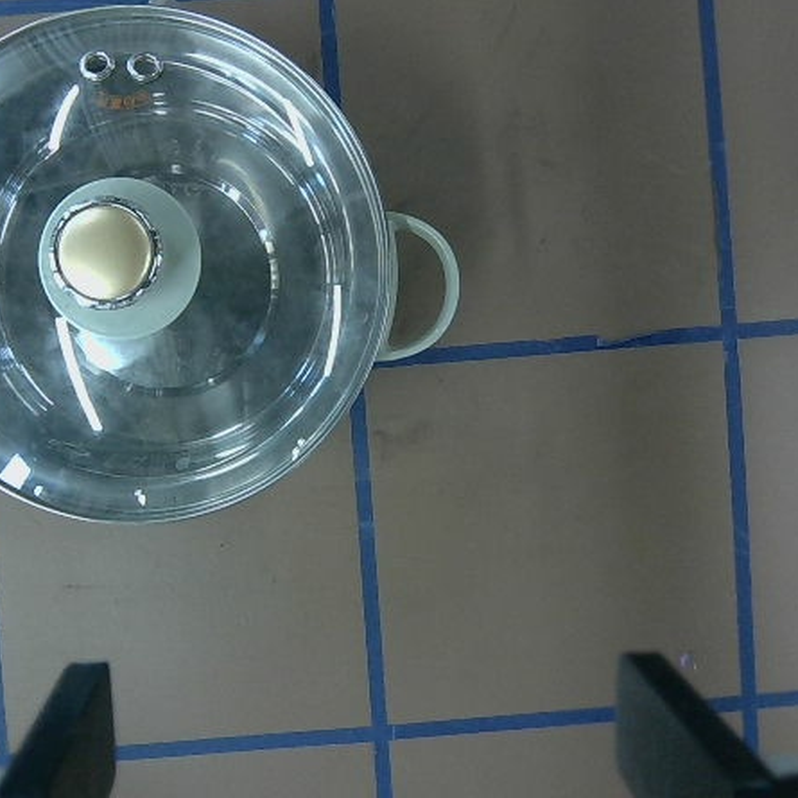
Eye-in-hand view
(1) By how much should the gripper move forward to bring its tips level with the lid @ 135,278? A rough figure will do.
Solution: Approx. 0.17 metres
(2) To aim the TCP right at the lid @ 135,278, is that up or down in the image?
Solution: Up
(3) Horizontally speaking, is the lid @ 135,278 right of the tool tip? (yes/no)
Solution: No
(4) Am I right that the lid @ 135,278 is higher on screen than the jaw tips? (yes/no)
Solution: Yes
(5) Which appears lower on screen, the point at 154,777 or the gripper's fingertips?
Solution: The point at 154,777
